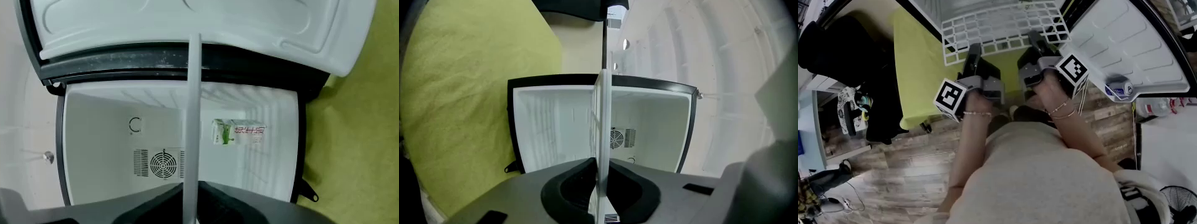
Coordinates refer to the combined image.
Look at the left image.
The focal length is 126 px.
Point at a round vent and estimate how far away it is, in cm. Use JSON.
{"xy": [161, 164], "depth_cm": 36.3}
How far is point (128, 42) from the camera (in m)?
0.111
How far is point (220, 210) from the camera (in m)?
0.072
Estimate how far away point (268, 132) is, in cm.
25.3
